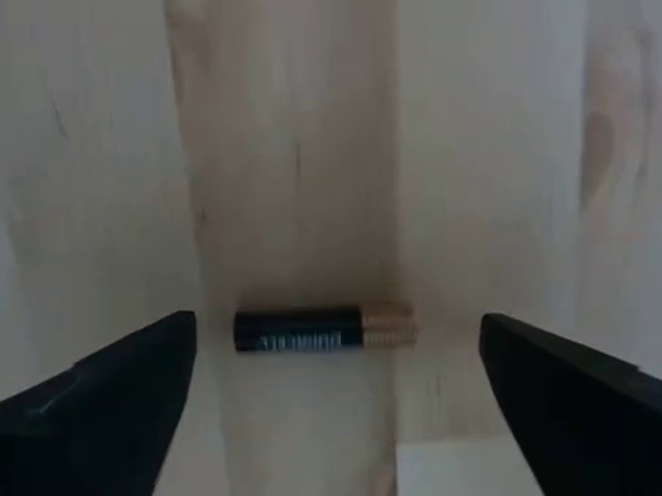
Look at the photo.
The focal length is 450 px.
Query: Pick the nearer of pixel <166, 376> and the black-and-copper battery at <305, 331>.
Result: Pixel <166, 376>
Query: What's the straight distance from the black-and-copper battery at <305, 331> over to pixel <130, 46>?
Result: 7.6 cm
Query: Given 7 cm, is pixel <537, 335> nearer the camera than that? Return a boolean.
Result: False
Query: So how far away from us is pixel <222, 291> in this picture?
Result: 10.9 cm
Query: What's the distance from my viewpoint to pixel <82, 291>?
Result: 10.8 cm
